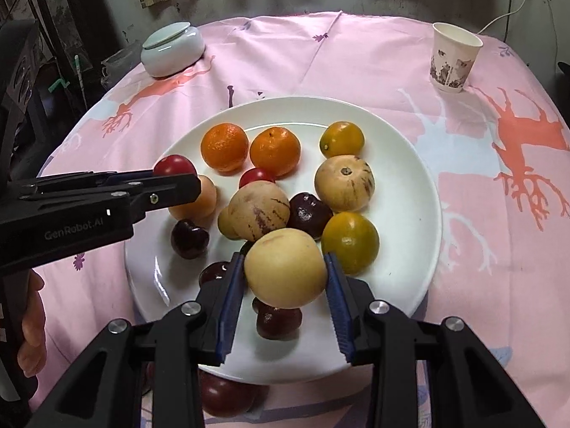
Which side edge of the frame is the paper cup at (456, 49) farthest from: right or left? Answer: left
Would a student be correct in claiming the camera is closer to the paper cup at (456, 49) than to the pale yellow fruit at (286, 271)? Answer: no
Which way must the camera pan, right or left, for the paper cup at (456, 49) to leave the frame without ever passing the middle? Answer: left
Moving at the same steady speed straight from the camera, which could the gripper reach last, the red tomato at (253, 172) or the pale yellow fruit at (286, 271)? Answer: the red tomato
In top-left-origin pixel coordinates, is the y of the red tomato at (253, 172) minus the y of the pale yellow fruit at (286, 271) positive or negative? Answer: negative
A horizontal line sweeps down the photo from the top edge. Which of the pale yellow fruit at (286, 271) or the red tomato at (253, 172) does it touch first? Answer: the red tomato
